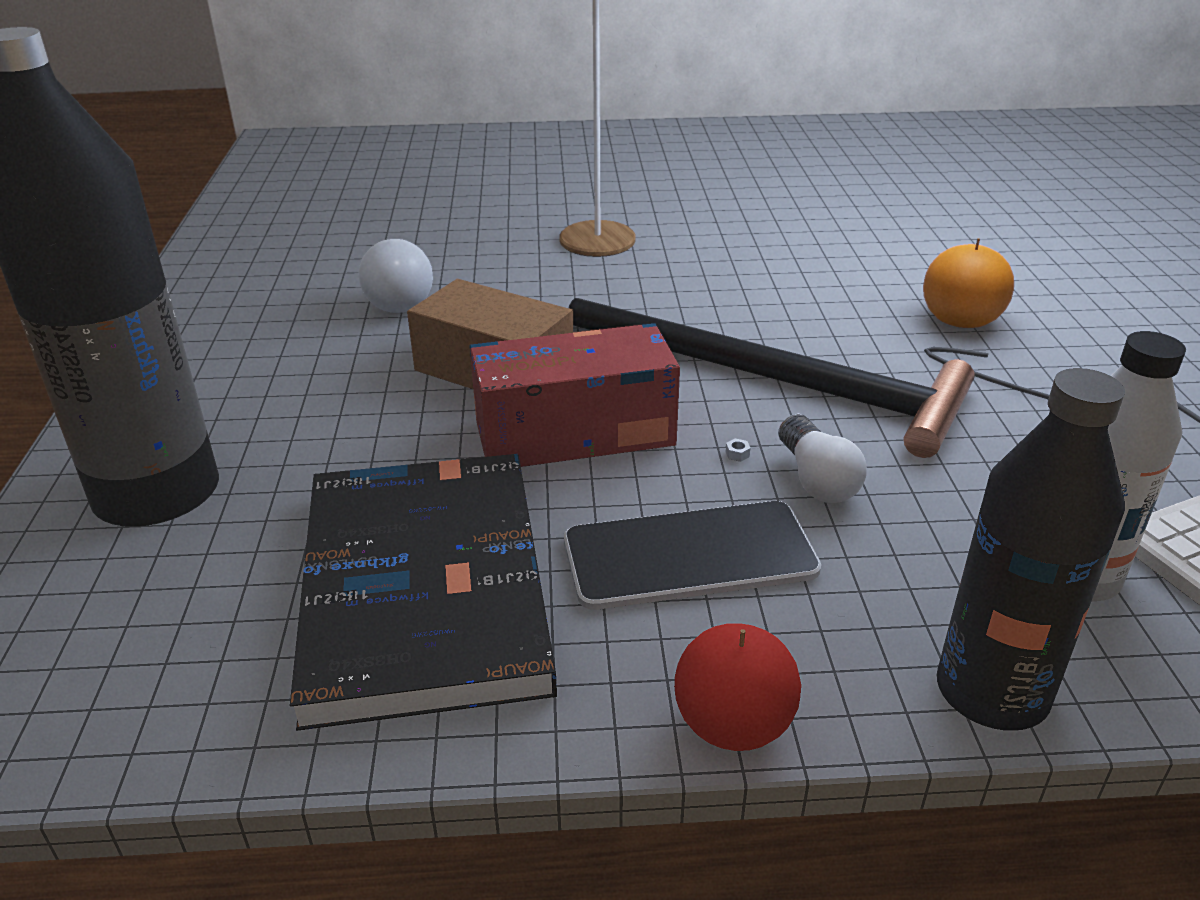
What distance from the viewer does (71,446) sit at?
2.226 ft

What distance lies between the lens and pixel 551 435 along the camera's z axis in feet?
2.455

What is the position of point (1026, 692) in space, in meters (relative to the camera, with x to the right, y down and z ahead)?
(0.224, 0.128, 0.542)

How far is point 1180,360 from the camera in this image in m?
0.559

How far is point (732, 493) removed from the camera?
2.402 feet

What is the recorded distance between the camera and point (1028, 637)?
0.520 meters

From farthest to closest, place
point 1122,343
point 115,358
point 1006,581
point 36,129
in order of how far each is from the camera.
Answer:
point 1122,343 > point 115,358 > point 36,129 > point 1006,581

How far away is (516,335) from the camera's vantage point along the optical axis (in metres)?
0.803

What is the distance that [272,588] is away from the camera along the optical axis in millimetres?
655

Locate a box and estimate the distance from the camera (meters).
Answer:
(576,394), 0.733 meters

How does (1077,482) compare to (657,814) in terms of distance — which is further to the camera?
(657,814)

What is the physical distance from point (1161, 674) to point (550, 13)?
3.539 feet

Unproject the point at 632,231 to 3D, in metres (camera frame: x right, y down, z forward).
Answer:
(0.034, -0.230, 1.085)

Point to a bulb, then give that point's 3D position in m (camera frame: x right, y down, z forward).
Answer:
(823,460), at (0.151, 0.007, 0.696)

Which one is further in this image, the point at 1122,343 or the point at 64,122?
the point at 1122,343

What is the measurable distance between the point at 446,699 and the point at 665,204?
742 mm

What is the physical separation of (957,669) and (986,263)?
448 millimetres

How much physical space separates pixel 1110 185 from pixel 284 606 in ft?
3.456

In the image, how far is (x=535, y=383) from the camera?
28.40 inches
